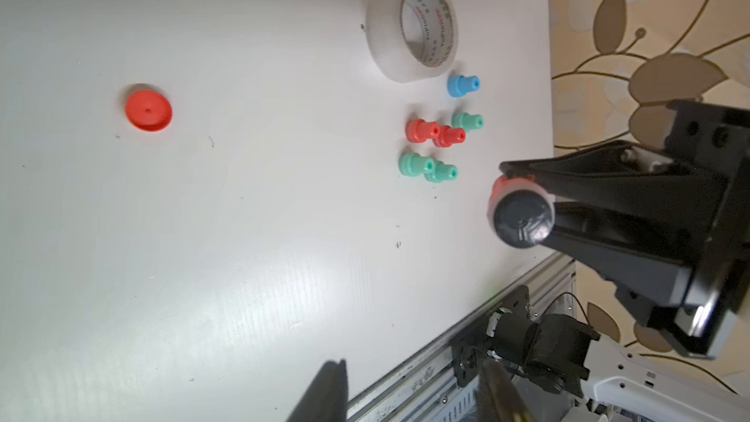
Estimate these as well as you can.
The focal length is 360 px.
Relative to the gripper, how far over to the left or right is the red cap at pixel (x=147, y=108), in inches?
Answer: My estimate is 7.3 in left.
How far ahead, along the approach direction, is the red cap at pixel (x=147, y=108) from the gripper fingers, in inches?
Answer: It's 7.1 in.
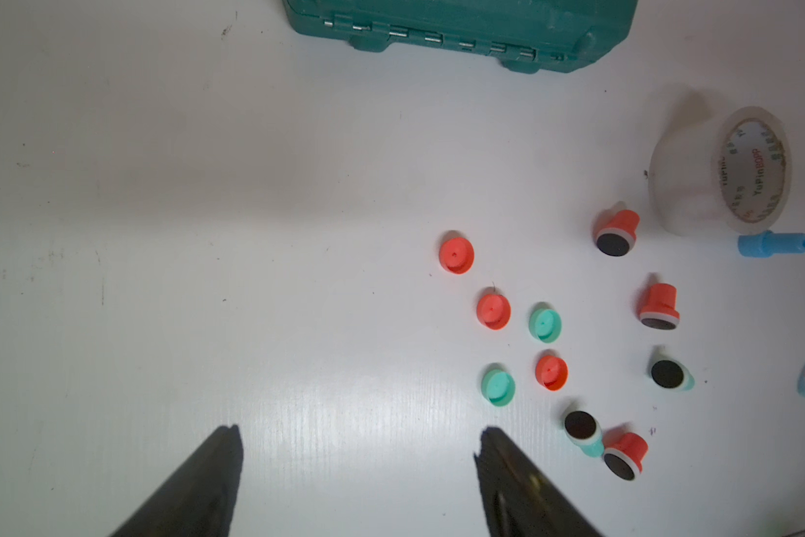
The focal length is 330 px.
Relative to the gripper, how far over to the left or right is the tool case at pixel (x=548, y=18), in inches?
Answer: My estimate is 4.8 in right.
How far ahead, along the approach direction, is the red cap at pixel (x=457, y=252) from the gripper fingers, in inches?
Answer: It's 6.5 in.
